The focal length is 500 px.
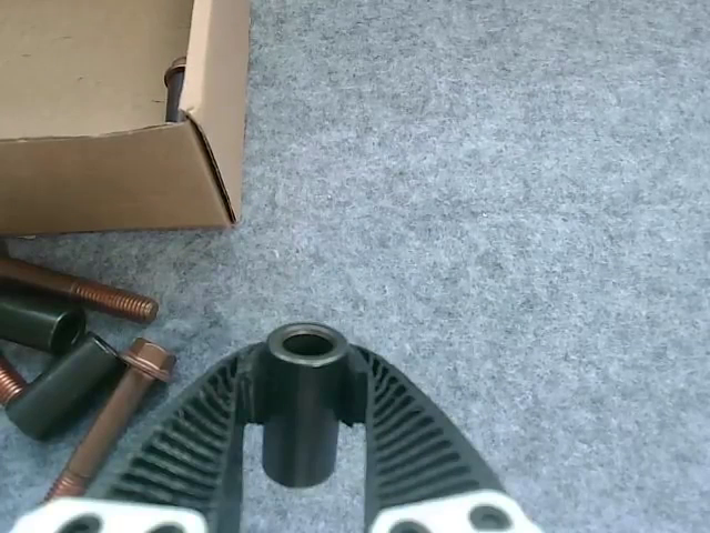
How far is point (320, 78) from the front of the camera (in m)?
0.239

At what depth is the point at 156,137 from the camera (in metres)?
0.148

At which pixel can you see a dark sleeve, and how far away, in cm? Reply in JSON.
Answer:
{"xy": [301, 404], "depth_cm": 11.1}

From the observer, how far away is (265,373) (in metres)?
0.113

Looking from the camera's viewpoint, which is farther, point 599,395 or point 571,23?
point 571,23

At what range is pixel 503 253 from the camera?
7.86 inches

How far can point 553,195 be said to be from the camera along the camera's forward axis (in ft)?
0.686

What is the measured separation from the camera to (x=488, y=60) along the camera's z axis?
24.0 cm

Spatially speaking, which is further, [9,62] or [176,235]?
[9,62]

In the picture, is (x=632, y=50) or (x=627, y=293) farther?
(x=632, y=50)

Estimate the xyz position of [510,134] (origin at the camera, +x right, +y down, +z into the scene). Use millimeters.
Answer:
(64, -58, 220)

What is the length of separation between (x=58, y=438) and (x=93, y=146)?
0.102 metres

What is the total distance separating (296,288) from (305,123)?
7.8 cm

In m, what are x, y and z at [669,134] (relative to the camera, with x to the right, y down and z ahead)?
(0.137, -0.060, 0.226)

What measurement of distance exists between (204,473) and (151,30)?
0.248 meters

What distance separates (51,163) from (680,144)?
25.0cm

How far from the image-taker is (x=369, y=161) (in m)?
0.216

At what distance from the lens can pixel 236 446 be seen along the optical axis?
0.310 ft
